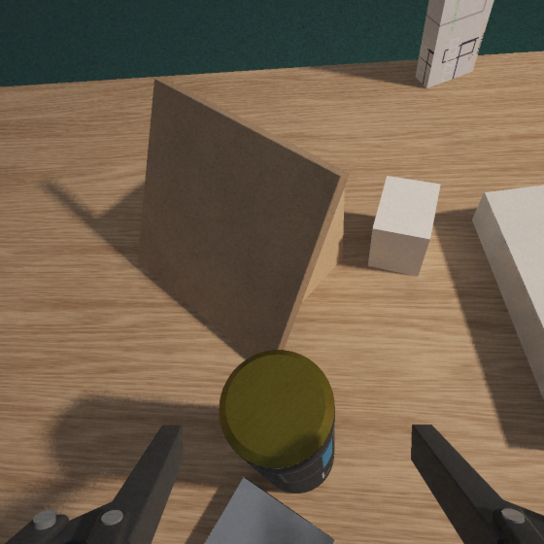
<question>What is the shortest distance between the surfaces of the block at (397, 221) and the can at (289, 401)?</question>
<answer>Around 139mm.</answer>
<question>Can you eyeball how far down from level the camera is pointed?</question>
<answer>Around 58°.</answer>
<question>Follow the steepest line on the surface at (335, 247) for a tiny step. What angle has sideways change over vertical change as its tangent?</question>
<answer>Around 0°.</answer>
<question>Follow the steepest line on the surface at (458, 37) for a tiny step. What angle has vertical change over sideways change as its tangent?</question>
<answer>Around 90°.</answer>
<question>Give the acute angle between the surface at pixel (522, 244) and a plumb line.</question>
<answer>Around 90°.</answer>
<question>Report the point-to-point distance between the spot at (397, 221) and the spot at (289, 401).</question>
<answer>Around 193mm.</answer>
